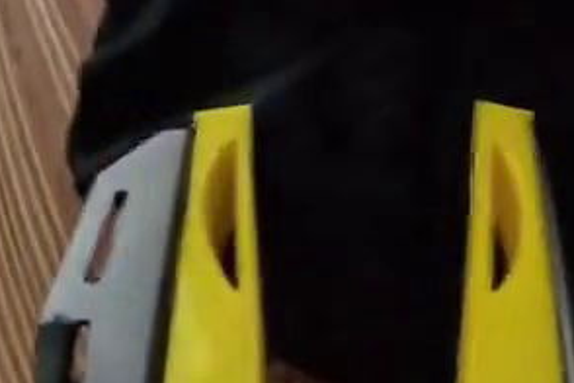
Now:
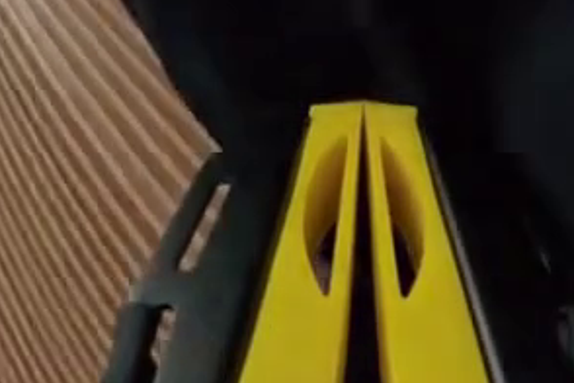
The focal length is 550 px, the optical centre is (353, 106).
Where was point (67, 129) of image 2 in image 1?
out of view
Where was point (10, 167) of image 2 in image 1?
out of view
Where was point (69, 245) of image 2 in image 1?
out of view
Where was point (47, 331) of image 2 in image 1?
out of view
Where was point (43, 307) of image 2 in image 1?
out of view
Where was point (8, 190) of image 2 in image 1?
out of view
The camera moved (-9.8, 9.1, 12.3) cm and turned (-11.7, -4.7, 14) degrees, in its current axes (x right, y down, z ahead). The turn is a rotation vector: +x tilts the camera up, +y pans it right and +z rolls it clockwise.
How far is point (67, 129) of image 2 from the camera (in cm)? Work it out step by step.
In image 1: out of view, so can't triangulate
Estimated depth ≈ 35.2 cm
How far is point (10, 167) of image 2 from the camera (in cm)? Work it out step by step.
In image 1: out of view, so can't triangulate
Estimated depth ≈ 38.0 cm
